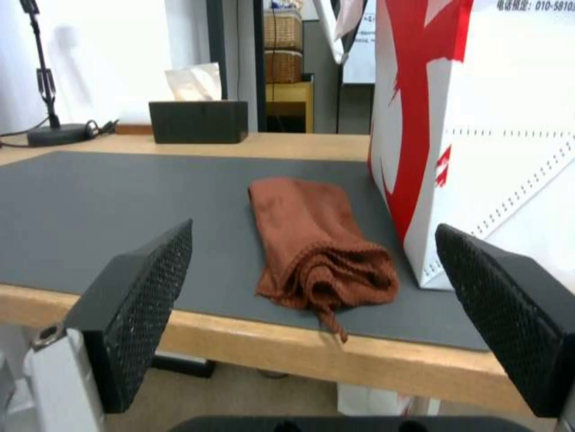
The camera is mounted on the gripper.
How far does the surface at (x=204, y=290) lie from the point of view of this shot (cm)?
About 23.6 centimeters
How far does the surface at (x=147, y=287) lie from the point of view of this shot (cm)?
About 8.5 centimeters
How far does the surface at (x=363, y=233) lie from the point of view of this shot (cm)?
About 31.0 centimeters
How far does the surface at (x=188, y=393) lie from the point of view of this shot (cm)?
About 109.5 centimeters
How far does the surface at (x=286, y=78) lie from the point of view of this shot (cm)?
About 200.8 centimeters
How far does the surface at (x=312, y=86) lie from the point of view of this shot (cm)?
About 214.2 centimeters
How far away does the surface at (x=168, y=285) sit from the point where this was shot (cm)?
About 9.8 centimeters
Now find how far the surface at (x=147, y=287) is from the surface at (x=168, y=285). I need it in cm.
About 1.3 centimeters
